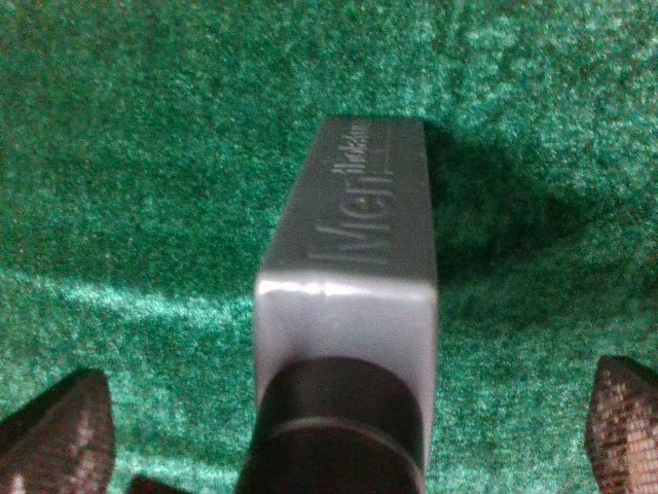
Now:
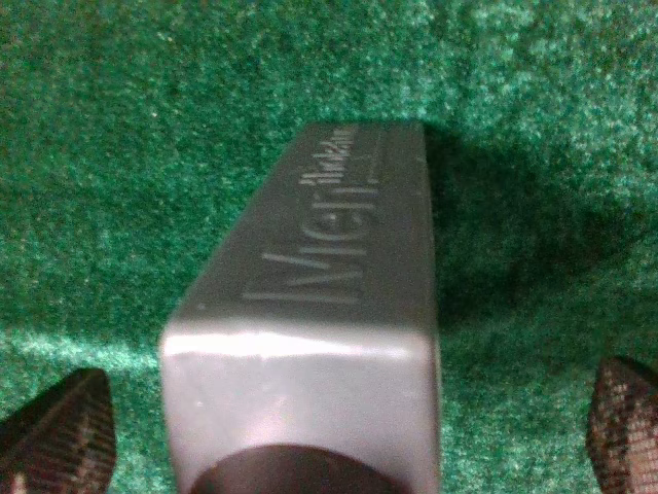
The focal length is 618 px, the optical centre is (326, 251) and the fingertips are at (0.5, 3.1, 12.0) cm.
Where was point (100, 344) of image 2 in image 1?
[139, 293]
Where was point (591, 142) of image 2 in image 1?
[556, 142]
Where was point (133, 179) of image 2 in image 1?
[177, 155]
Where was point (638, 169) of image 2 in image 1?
[593, 165]
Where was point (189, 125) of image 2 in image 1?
[228, 112]
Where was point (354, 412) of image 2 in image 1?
[384, 335]
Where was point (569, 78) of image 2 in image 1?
[541, 90]
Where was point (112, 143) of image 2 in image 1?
[161, 124]
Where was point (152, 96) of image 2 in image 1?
[199, 87]
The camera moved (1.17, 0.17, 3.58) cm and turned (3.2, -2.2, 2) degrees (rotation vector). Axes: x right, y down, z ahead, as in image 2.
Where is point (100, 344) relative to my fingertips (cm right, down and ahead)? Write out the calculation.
In image 1: (139, 293)
Lens distortion: small
With the camera's turn undone = (139, 293) rotated by (-3.2, 2.2, -2) degrees = (166, 333)
Parallax in x = 166 - 100 = 66 px
Pixels from centre = 166 - 326 = -160 px
Depth = (focal length × move right - pixels from centre × move ahead) / parallax = (618 × 1.17 - (-160) × 3.58) / 66 = (723.06 - (-572.8)) / 66 = 1295.86 / 66 = 19.6 cm
Right of the camera = (x - centre x) × depth / focal length = (100 - 326) × 19.6 / 618 = -7.2 cm
Down from the camera = (y - centre y) × depth / focal length = (344 - 251) × 19.6 / 618 = 2.9 cm
Offset = (right, down, depth) - fingertips = (-7.2, 2.9, 19.6) - (0.5, 3.1, 12.0) = (-7.7, -0.2, 7.6) cm
If I closed now, would that point be between the fingertips? no
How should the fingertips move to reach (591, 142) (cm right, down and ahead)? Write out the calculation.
In image 1: (556, 142)
Lens distortion: small
With the camera's turn undone = (556, 142) rotated by (-3.2, 2.2, -2) degrees = (578, 168)
Parallax in y = 168 - 142 = 26 px
Pixels from centre = 168 - 251 = -83 px
Depth = (focal length × move down - pixels from centre × move ahead) / parallax = (618 × 0.17 - (-83) × 3.58) / 26 = (105.06 - (-297.14)) / 26 = 402.2 / 26 = 15.5 cm
Right of the camera = (x - centre x) × depth / focal length = (591 - 326) × 15.5 / 618 = 6.6 cm
Down from the camera = (y - centre y) × depth / focal length = (142 - 251) × 15.5 / 618 = -2.7 cm
Offset = (right, down, depth) - fingertips = (6.6, -2.7, 15.5) - (0.5, 3.1, 12.0) = (6.1, -5.8, 3.5) cm
If I closed now, would that point be between the fingertips? no
